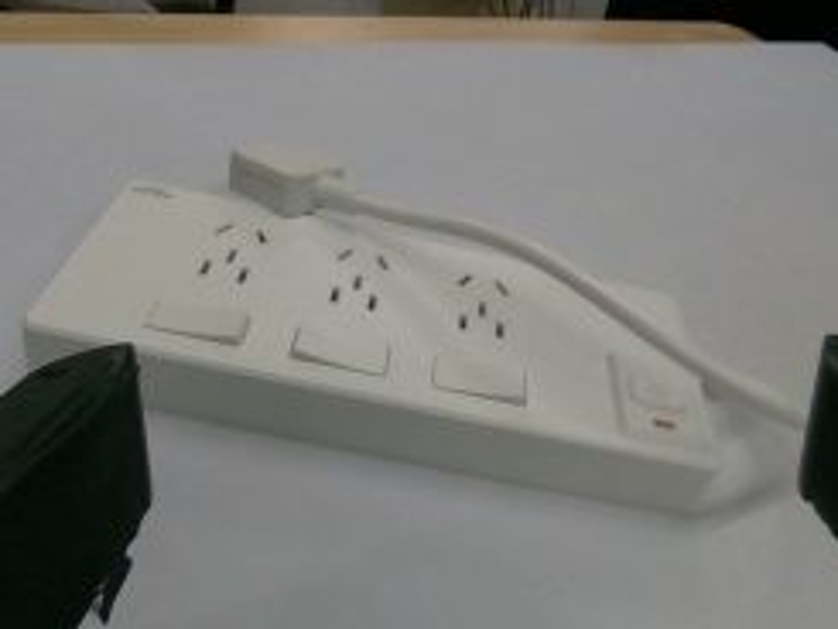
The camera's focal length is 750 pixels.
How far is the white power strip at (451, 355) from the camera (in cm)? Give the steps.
Actual size ≈ 20.9 cm
Endpoints: (59, 275), (703, 407)
Size in the image = √((703 − 59)² + (407 − 275)²) = 657 px
Depth = focal length × actual size ÷ size in the image = 750 × 20.9 ÷ 657 = 23.9 cm
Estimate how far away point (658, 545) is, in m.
0.227
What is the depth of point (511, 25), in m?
0.616
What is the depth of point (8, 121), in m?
0.339
